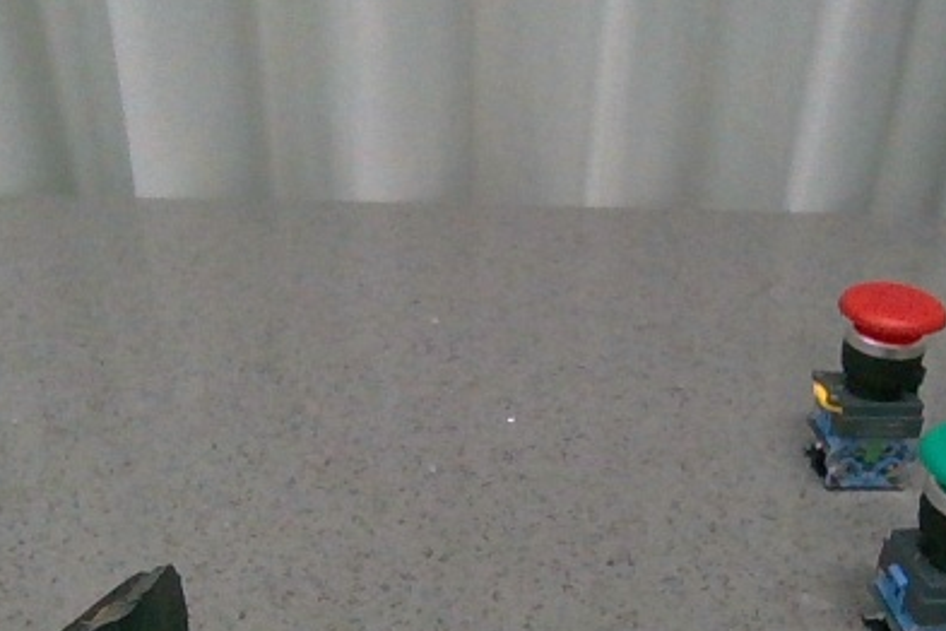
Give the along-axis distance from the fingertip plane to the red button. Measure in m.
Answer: 0.234 m
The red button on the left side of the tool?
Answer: no
